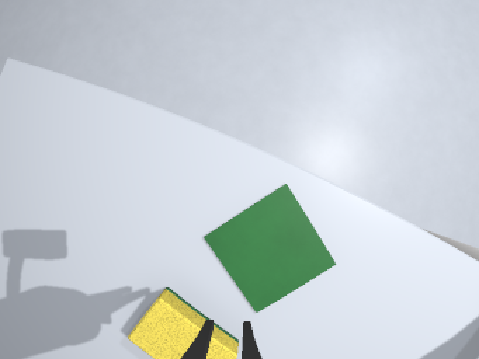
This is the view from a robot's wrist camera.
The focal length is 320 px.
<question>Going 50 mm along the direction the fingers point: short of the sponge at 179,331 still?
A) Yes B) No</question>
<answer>A</answer>
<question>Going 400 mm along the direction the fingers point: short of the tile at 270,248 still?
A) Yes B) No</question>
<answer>B</answer>
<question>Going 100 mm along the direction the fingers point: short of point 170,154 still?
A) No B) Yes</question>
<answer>B</answer>
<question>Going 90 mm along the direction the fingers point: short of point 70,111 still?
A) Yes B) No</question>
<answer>A</answer>
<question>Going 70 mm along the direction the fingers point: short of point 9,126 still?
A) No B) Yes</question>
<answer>B</answer>
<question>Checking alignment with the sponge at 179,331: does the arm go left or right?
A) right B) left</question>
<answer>B</answer>
